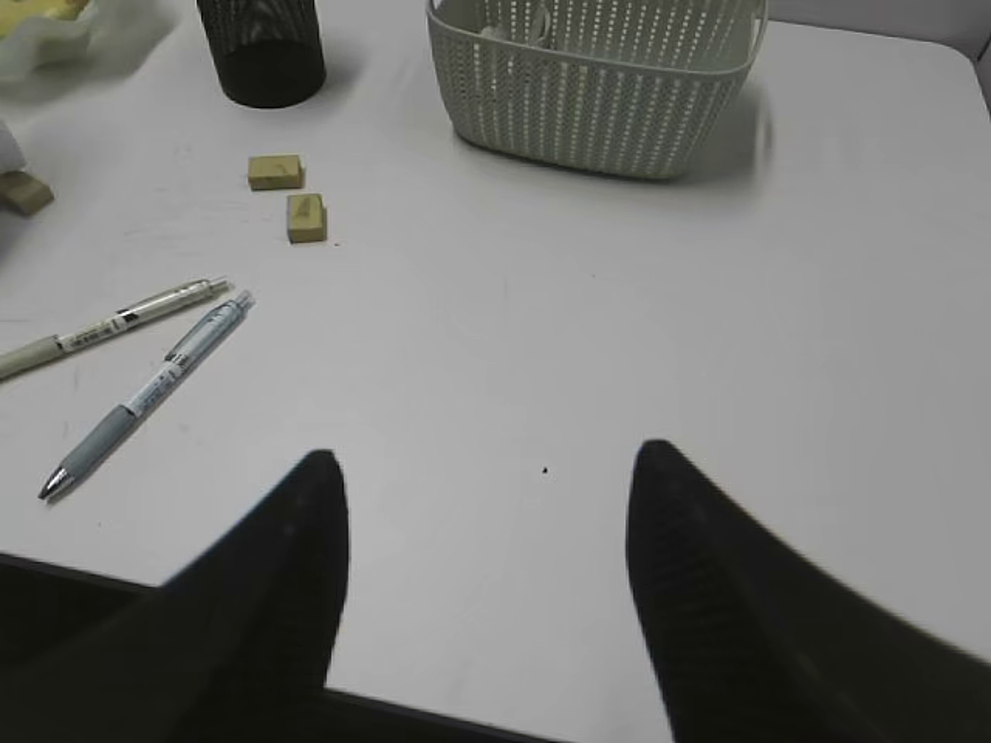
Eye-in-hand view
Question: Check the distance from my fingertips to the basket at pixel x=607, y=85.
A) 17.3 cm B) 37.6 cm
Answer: B

